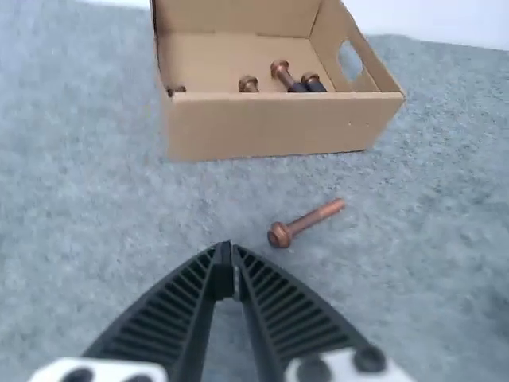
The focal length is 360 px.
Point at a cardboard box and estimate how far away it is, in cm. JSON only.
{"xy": [211, 41], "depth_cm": 39.4}
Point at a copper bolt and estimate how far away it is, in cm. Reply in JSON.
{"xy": [280, 235], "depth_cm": 25.5}
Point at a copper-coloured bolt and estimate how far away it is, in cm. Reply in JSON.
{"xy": [248, 83], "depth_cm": 34.3}
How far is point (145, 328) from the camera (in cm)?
8.4
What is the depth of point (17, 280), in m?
0.216
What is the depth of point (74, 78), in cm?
32.3
